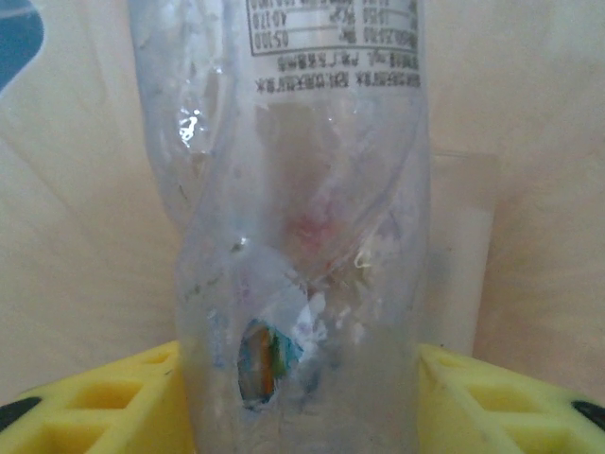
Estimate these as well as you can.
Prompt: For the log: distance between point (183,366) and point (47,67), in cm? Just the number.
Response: 13.7

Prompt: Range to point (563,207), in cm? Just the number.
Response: 31.1

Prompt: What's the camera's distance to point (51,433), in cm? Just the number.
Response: 5.8

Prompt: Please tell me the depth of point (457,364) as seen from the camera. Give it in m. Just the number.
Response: 0.078

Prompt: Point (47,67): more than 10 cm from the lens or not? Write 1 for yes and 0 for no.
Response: 1

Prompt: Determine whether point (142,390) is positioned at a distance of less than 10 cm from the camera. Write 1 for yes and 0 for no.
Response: 1

